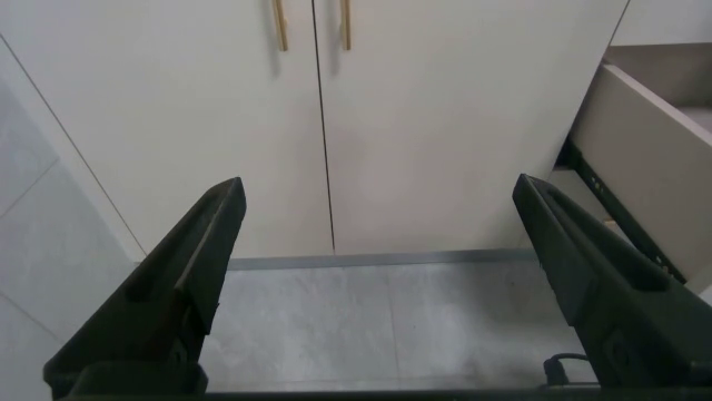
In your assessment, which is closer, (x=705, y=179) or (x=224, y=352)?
(x=705, y=179)

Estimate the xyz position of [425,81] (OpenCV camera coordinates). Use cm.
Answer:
(10.5, -18.4, 53.6)

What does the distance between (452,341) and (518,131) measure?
47.3 cm

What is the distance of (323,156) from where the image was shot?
62.6cm

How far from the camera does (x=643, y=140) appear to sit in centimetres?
49.3

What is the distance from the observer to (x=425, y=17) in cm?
47.0

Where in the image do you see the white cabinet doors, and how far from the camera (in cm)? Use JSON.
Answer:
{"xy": [446, 123], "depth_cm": 59.1}

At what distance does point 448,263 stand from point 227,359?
578 mm

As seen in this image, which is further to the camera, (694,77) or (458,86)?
(694,77)

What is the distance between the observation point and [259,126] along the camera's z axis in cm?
57.3

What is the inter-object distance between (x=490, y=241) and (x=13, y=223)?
86.0 cm

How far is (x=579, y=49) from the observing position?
1.689 feet

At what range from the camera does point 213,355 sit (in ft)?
2.596

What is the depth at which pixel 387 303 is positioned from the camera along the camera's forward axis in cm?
87.3

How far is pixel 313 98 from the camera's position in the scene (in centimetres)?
54.5

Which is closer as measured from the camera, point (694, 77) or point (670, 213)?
point (670, 213)

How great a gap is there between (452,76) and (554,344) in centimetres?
63.5

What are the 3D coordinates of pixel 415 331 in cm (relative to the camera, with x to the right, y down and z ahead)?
(13.8, 28.5, 82.3)
